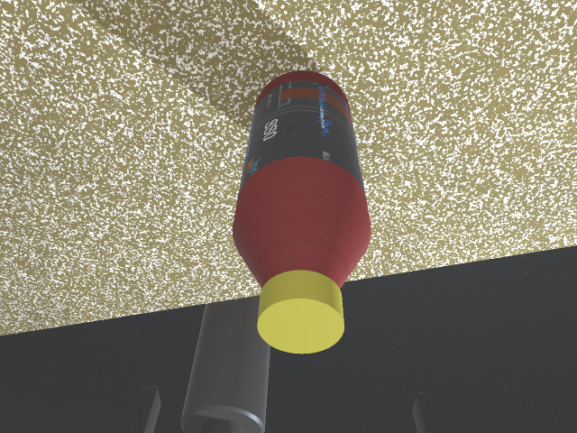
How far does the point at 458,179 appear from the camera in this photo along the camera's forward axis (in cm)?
31.0

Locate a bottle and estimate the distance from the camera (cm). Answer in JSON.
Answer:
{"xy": [301, 210], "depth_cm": 17.4}

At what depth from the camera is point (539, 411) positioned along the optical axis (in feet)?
6.820

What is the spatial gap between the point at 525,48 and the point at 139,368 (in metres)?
2.011

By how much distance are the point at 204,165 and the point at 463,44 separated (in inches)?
6.78

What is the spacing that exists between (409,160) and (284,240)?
16.1 cm

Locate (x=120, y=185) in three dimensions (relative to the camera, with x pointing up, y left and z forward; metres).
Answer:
(0.022, 0.117, 0.320)

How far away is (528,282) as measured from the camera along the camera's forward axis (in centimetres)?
157.9

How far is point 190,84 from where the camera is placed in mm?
273

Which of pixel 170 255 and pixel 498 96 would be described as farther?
pixel 170 255

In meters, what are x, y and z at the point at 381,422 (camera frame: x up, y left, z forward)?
(-0.965, -0.436, 2.179)

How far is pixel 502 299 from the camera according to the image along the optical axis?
1632mm

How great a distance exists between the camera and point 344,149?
21.1 centimetres

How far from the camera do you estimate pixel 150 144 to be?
0.299 meters

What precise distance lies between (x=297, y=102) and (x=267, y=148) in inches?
1.61

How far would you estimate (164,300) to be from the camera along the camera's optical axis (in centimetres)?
39.4
